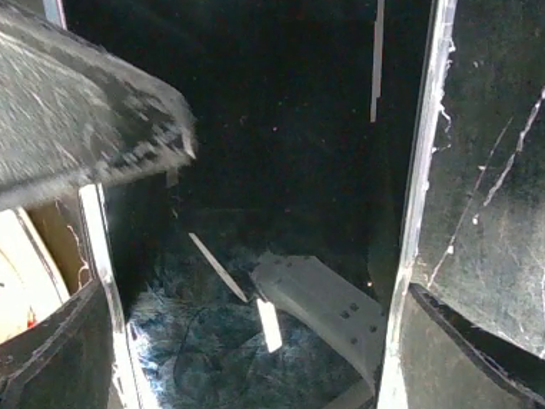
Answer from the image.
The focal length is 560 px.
<question>quick check: point (325, 215) or point (441, 200) closer to cam?
A) point (325, 215)
B) point (441, 200)</question>
<answer>A</answer>
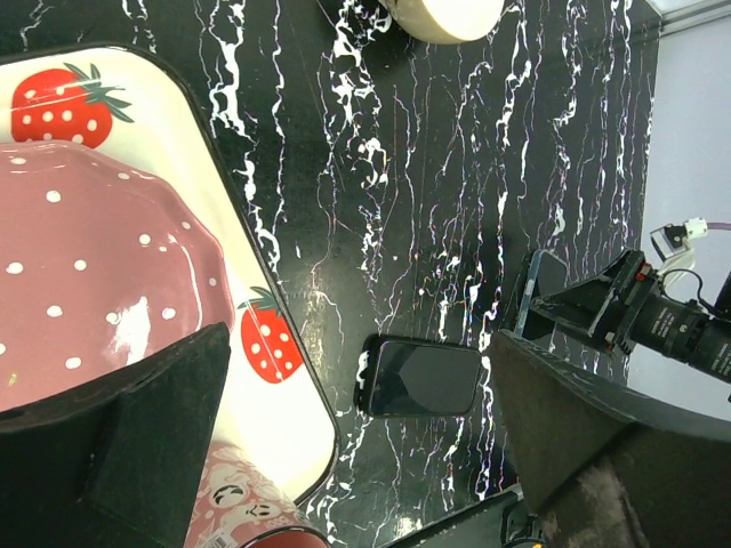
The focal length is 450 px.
<question>quick check: point (91, 308) or point (227, 315) closer to cam?
A) point (227, 315)
B) point (91, 308)</question>
<answer>B</answer>
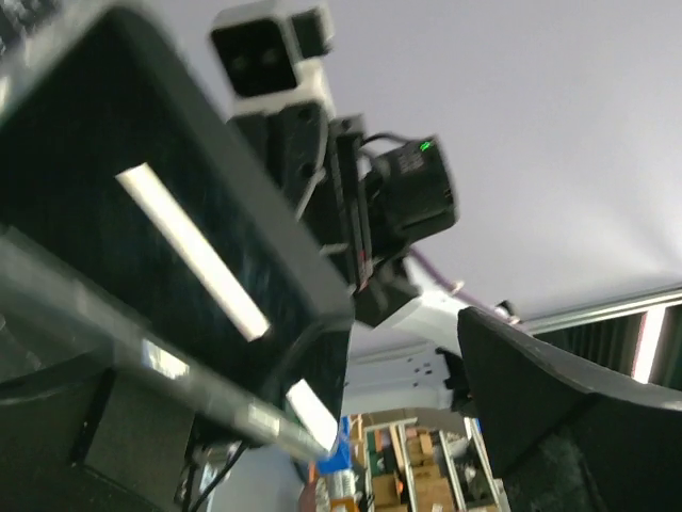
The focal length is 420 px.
<question>quick check: point (575, 198) or point (340, 262) closer to cam?
A) point (340, 262)
B) point (575, 198)</question>
<answer>A</answer>
